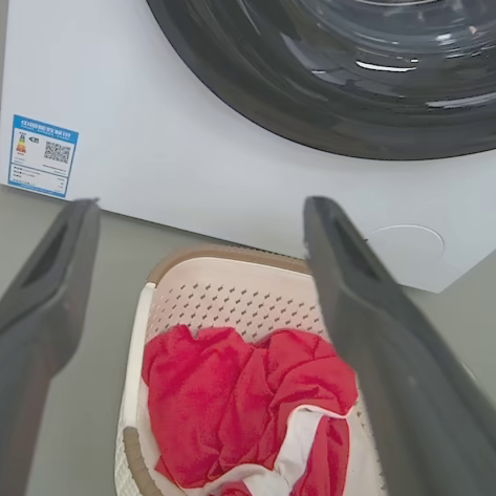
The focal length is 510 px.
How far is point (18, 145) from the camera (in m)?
0.623
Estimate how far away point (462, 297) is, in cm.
83.1
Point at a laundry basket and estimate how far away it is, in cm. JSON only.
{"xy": [236, 287], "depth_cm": 54.3}
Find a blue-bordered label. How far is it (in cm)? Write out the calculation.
Pixel: (40, 151)
Opposite edges: (9, 150), (71, 163)
Size in the image = √((71 − 9)² + (163 − 150)²) = 63 px
Real size ≈ 7.8 cm
Depth = focal length × real size / size in the image = 510 × 7.8 / 63 = 63.1 cm
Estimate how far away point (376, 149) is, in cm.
53.2
